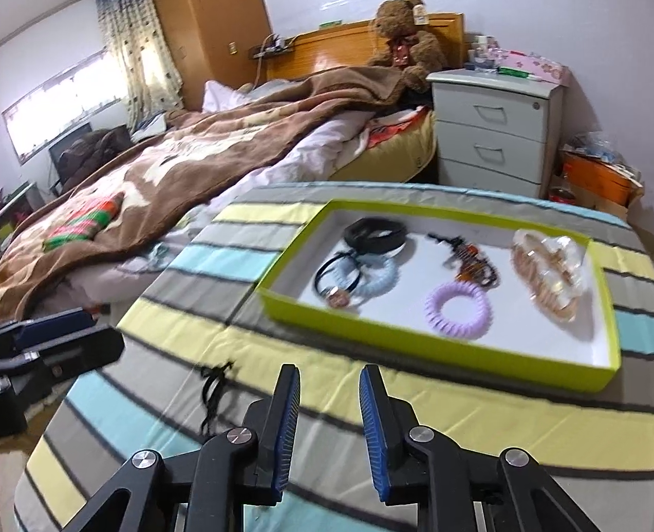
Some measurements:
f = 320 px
camera-to-spot at pixel (x=450, y=58) distance ... 104.6 cm
depth to the spot at pixel (x=215, y=71) ... 176.4 cm
straight-line distance the spot at pixel (x=350, y=96) to the spot at pixel (x=450, y=58) ... 54.4 cm
